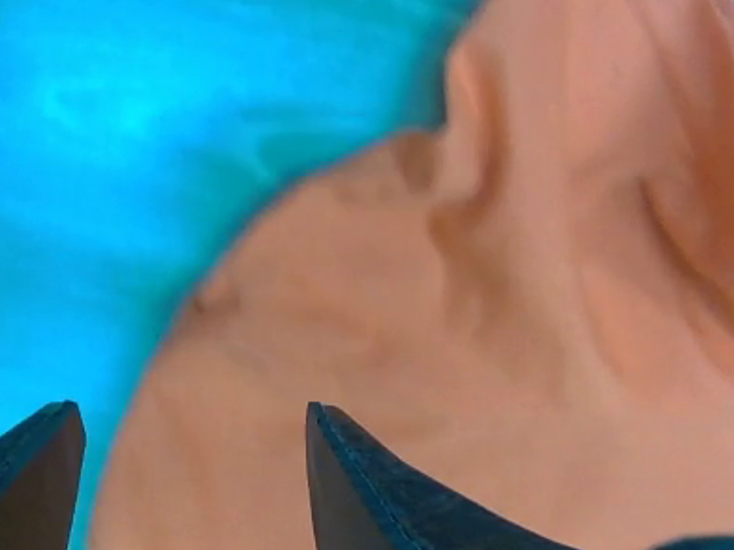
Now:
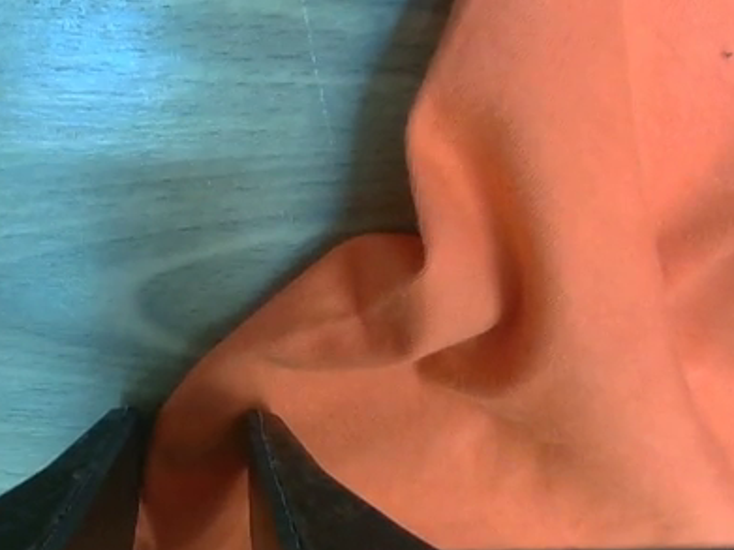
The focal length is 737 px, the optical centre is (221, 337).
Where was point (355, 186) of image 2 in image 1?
[400, 107]
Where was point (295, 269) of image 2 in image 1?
[355, 152]
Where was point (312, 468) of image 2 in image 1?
on the gripper
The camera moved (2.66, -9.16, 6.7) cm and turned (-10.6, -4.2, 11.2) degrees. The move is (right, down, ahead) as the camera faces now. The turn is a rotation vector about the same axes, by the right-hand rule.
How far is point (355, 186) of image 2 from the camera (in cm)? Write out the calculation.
In image 1: (400, 107)
Lens distortion: small
Corrected for the turn = (400, 107) rotated by (10.6, 4.2, -11.2) degrees = (408, -100)
Parallax in y = -100 - 186 = -286 px
Pixels from centre = -100 - 337 = -437 px
Depth = (focal length * move down - pixels from centre * move ahead) / parallax = (737 * (-9.16) - (-437) * 6.7) / (-286) = (-6750.92 - (-2927.9)) / (-286) = -3823.02 / (-286) = 13.4 cm
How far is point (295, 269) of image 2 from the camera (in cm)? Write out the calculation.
In image 1: (355, 152)
Lens distortion: small
Corrected for the turn = (355, 152) rotated by (10.6, 4.2, -11.2) degrees = (367, -36)
Parallax in y = -36 - 269 = -305 px
Pixels from centre = -36 - 337 = -373 px
Depth = (focal length * move down - pixels from centre * move ahead) / parallax = (737 * (-9.16) - (-373) * 6.7) / (-305) = (-6750.92 - (-2499.1)) / (-305) = -4251.82 / (-305) = 13.9 cm
